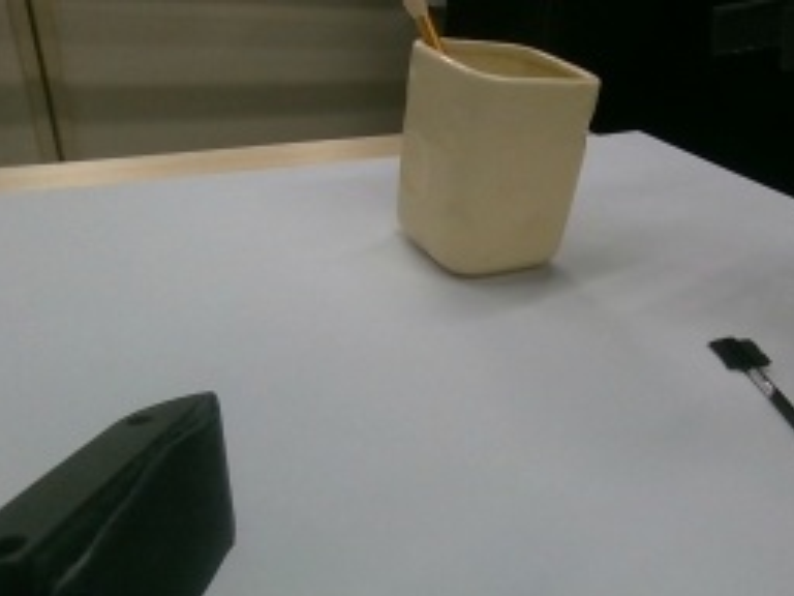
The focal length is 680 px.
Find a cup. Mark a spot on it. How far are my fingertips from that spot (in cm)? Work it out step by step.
Where the fingertips would meet: pixel (535, 417), depth ≈ 11.4 cm
Cup: pixel (504, 100), depth ≈ 32.1 cm
Ahead = object depth − fingertip depth = 32.1 − 11.4 = 20.7 cm
Right of the fingertips ≈ 0.3 cm
Down from the fingertips ≈ -13.8 cm
Total distance = √(ahead² + right² + down²) = √(20.7² + 0.3² + (-13.8)²) = 24.9 cm
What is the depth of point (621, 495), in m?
0.260
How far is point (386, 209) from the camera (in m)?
0.441
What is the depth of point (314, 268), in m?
0.364
